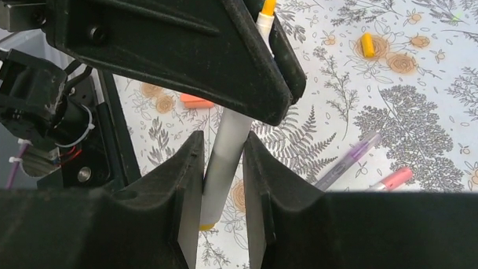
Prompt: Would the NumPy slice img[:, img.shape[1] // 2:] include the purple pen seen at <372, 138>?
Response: yes

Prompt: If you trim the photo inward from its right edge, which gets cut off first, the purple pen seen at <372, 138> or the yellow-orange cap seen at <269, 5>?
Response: the purple pen

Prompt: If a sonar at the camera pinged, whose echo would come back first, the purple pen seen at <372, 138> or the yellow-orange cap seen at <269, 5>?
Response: the yellow-orange cap

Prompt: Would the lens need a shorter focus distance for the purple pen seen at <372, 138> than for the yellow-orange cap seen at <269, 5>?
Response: no

